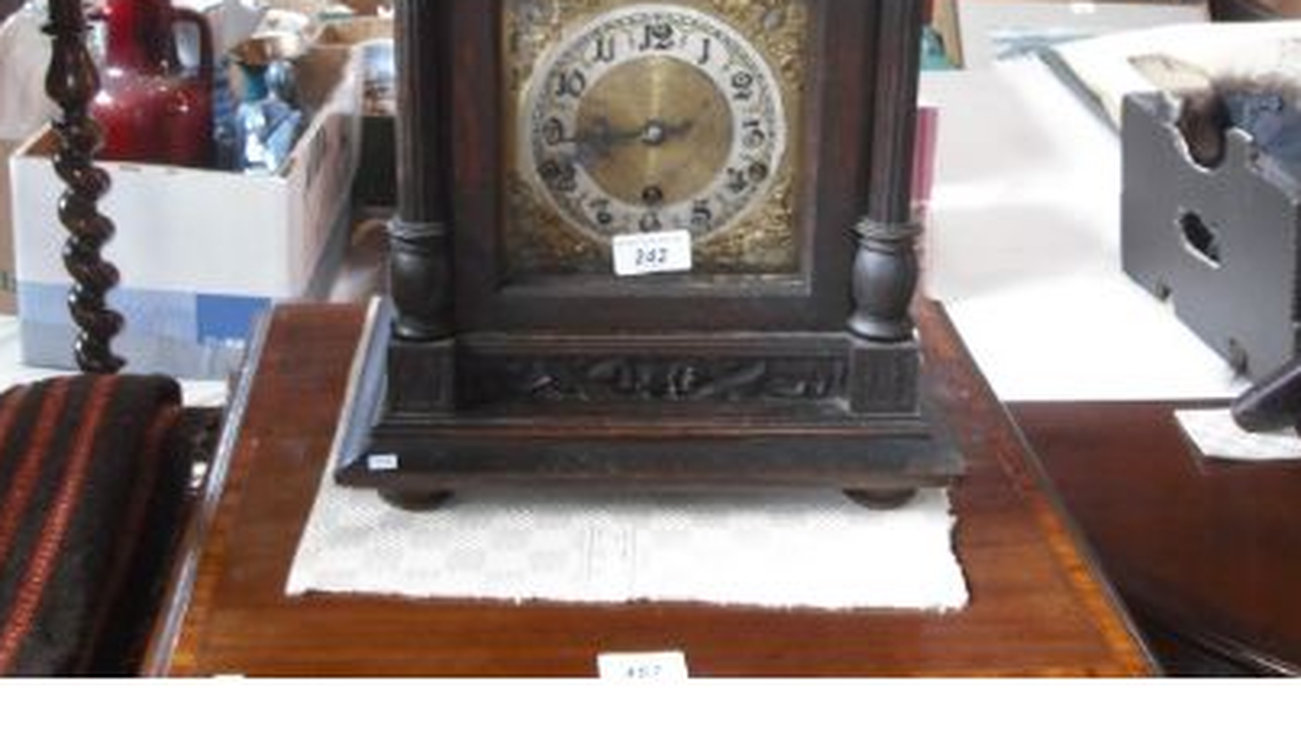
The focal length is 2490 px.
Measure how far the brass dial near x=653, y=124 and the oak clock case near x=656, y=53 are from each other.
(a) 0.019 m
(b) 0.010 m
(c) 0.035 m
(c)
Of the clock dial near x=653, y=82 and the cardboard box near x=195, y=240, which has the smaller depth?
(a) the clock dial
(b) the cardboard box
(a)
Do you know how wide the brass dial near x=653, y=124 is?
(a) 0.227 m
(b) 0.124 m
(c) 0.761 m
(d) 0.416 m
(b)
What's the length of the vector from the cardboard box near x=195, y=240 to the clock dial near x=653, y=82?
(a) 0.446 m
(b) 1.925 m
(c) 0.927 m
(a)
